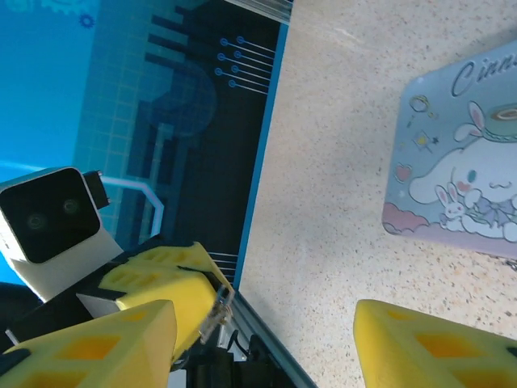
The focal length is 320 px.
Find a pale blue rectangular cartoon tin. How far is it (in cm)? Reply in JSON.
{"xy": [451, 191], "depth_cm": 21.0}
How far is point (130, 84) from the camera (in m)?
0.71
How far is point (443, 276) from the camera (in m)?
0.28
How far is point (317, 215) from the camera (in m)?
0.49
